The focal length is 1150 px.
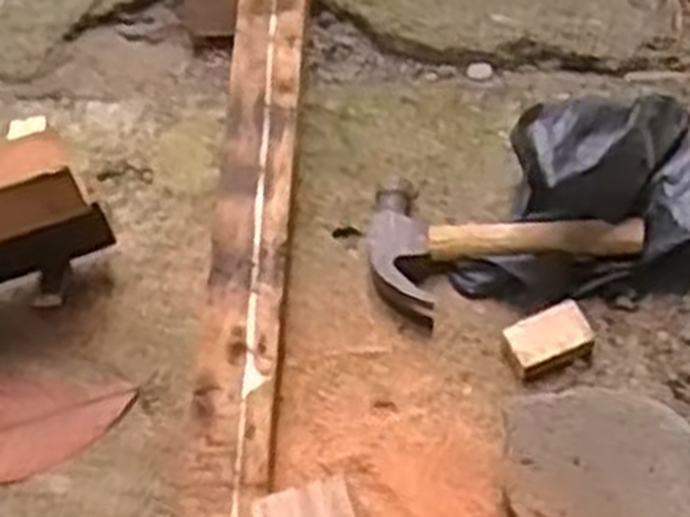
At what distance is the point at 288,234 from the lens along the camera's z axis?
93.6 centimetres

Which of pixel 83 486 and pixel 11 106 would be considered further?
pixel 11 106

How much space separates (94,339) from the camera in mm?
905

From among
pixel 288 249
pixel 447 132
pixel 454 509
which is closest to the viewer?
pixel 454 509

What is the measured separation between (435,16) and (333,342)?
35.8cm

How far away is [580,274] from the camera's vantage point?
0.893m

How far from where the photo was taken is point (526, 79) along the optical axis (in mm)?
1046

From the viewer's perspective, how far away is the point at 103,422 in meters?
0.861

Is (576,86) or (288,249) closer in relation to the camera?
(288,249)

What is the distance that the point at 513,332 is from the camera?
2.814ft

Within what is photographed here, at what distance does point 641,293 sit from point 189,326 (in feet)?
1.183

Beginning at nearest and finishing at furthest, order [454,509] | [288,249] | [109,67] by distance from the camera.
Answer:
[454,509] → [288,249] → [109,67]

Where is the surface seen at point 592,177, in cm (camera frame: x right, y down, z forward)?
(18.2, -5.9, 83.6)

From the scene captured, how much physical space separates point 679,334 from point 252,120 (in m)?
0.383

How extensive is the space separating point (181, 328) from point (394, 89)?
31.1 centimetres

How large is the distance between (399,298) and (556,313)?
4.80 inches

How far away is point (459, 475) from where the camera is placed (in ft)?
2.706

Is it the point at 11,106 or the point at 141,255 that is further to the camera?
the point at 11,106

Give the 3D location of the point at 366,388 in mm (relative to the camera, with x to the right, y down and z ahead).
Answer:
(16, 99, 869)

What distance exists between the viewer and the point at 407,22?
1.074 m

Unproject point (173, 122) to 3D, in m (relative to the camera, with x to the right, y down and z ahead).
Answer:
(-0.152, -0.120, 1.020)

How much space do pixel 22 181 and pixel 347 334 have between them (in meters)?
0.268

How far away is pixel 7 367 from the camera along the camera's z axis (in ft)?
2.933
